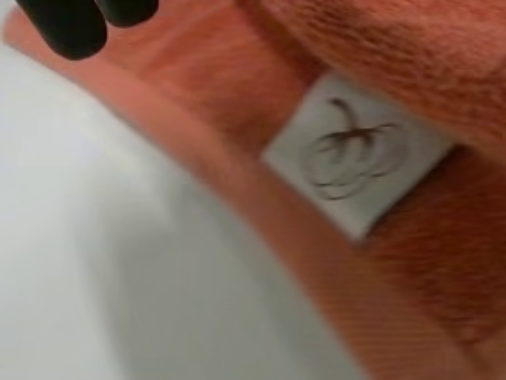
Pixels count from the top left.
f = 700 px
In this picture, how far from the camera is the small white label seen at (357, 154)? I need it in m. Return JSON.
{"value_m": 0.182}
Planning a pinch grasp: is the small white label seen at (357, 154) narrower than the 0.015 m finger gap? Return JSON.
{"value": false}
